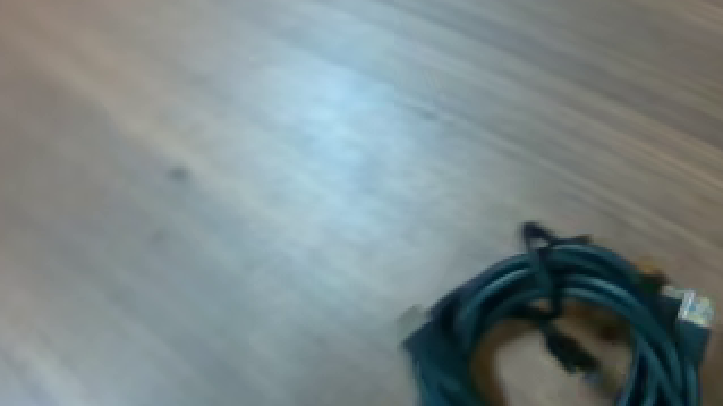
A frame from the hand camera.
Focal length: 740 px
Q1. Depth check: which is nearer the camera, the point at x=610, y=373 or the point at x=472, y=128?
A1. point at x=610, y=373

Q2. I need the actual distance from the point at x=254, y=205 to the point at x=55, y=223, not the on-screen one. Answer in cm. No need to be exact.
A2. 14

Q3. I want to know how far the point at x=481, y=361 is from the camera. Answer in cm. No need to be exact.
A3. 34

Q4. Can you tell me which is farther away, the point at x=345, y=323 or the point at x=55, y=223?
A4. point at x=55, y=223

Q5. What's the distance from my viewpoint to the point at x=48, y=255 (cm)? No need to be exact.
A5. 46

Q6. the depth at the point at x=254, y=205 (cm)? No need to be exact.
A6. 42

